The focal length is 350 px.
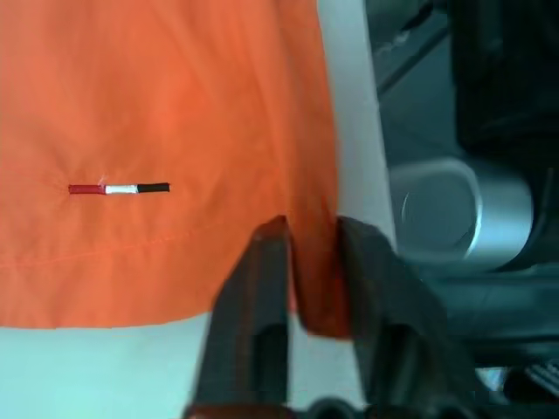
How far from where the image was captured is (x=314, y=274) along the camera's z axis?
86 millimetres

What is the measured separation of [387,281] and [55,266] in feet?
0.400

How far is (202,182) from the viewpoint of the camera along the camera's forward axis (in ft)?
0.405

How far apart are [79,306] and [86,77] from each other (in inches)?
3.43

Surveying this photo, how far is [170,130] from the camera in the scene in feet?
0.419

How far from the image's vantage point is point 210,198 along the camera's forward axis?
12.2 centimetres

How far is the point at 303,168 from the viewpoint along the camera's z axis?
0.291ft

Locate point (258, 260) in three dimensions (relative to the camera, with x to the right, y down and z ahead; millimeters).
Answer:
(-4, 11, 73)

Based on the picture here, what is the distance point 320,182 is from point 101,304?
9.6 centimetres

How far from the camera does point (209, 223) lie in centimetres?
12.3

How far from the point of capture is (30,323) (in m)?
0.137

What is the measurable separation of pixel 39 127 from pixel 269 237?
4.31 inches

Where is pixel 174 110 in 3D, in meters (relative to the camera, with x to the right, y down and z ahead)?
(-0.038, -0.037, 0.127)

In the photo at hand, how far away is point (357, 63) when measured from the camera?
14.9 centimetres

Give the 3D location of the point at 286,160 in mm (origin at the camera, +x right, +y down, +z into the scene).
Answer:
(2, -13, 89)

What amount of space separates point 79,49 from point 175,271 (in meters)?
0.092

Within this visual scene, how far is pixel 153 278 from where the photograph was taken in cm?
12.5
